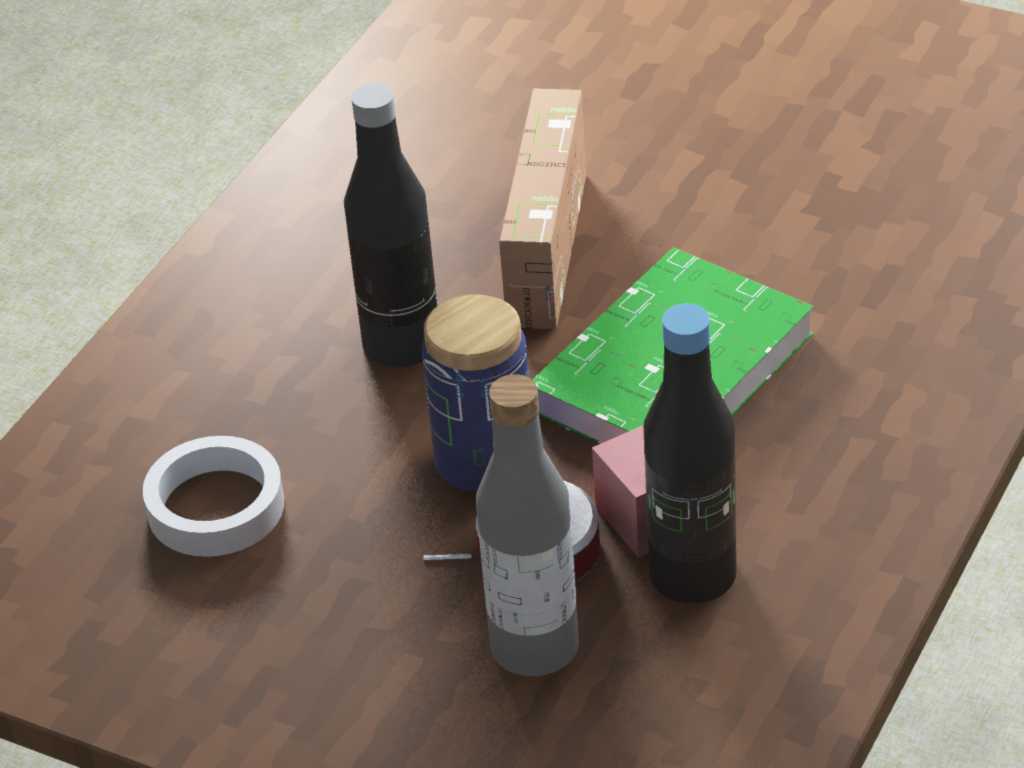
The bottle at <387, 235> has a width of 0.06 m.
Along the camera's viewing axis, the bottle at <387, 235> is 2.02 m out.
